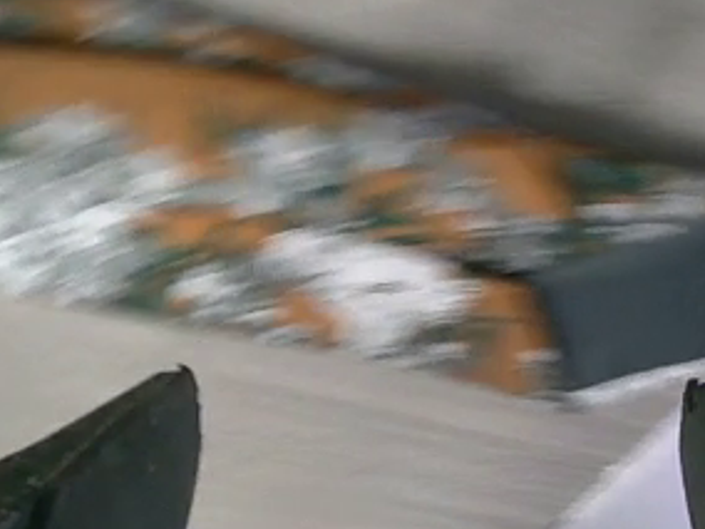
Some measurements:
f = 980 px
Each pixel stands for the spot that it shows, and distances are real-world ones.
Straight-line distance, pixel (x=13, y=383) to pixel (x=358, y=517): 10.6 centimeters.
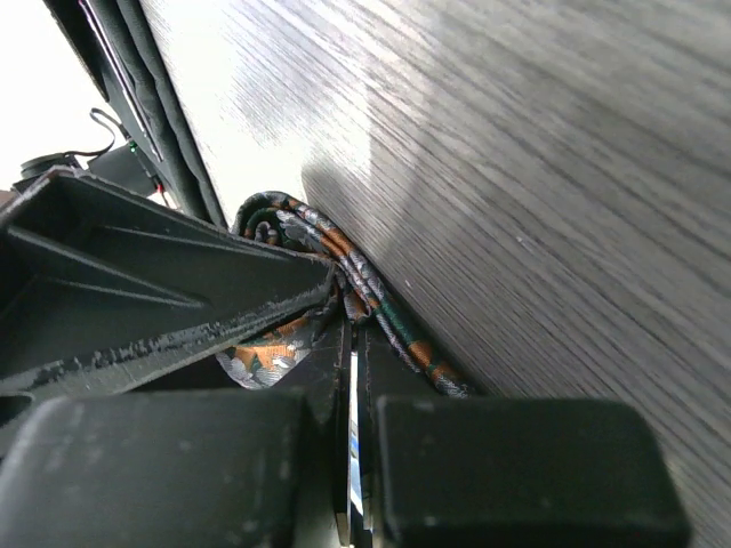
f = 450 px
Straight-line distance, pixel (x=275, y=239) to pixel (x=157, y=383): 5.9 centimeters.
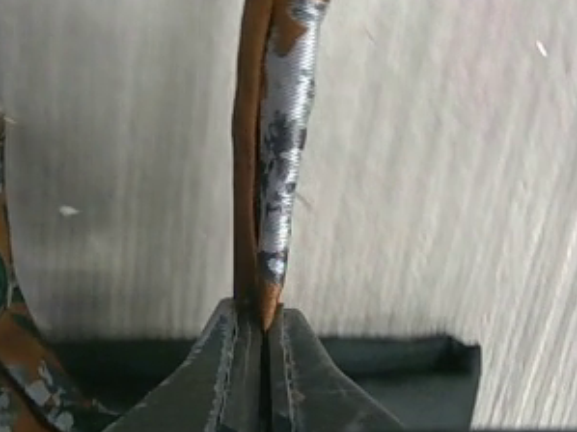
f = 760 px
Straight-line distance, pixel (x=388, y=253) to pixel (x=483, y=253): 2.9 centimeters.
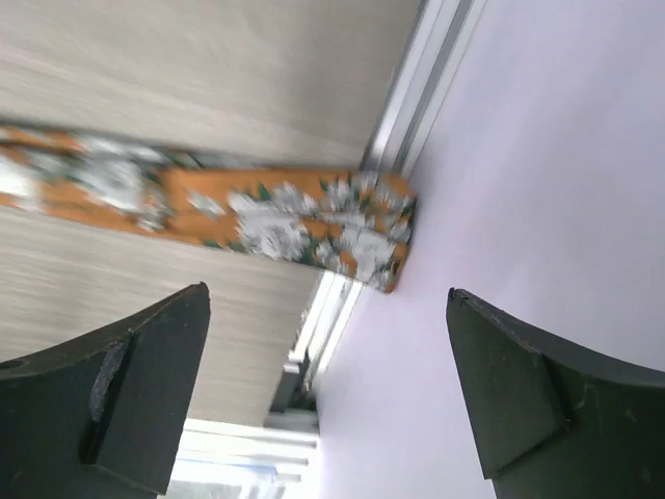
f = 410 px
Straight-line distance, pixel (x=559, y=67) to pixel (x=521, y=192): 5.6 centimeters.
